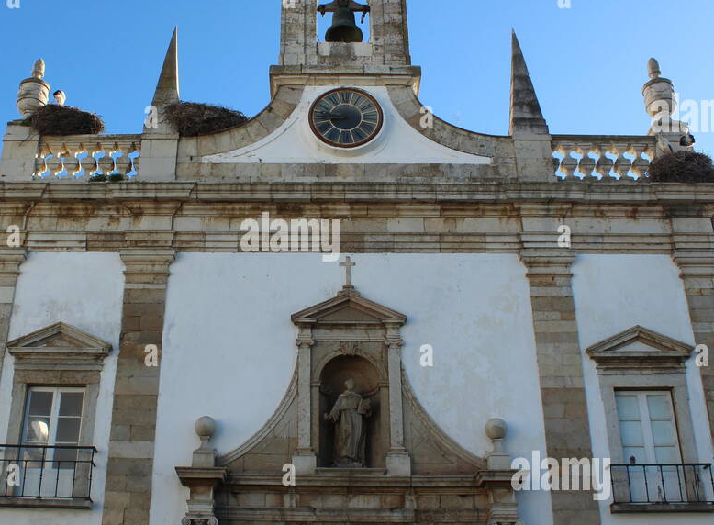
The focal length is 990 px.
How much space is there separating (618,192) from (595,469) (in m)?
3.84

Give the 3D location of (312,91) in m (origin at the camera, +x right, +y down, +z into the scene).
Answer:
(-0.66, -2.52, 14.54)

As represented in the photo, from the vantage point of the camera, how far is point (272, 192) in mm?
13354

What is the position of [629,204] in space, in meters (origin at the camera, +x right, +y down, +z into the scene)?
(3.67, -0.79, 13.67)

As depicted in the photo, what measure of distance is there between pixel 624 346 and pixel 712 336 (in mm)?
1164

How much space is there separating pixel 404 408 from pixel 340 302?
1.59 meters

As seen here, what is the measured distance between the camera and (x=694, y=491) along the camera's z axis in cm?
1190

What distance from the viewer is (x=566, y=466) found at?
39.3 ft

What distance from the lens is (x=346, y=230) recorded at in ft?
43.9

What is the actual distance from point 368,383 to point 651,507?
365 centimetres

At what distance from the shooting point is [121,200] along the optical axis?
13.3m

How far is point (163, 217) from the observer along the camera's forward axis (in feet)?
43.6

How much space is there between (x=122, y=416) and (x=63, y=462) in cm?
88

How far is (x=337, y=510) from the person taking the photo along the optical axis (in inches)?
458

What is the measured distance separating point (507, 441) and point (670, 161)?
4.82 metres

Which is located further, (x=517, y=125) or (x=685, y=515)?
(x=517, y=125)

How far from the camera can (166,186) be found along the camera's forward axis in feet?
43.6

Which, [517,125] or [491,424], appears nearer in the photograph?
[491,424]

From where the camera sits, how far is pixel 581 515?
1171 centimetres

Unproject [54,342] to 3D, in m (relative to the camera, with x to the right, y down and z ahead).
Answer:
(-3.87, 1.03, 12.41)
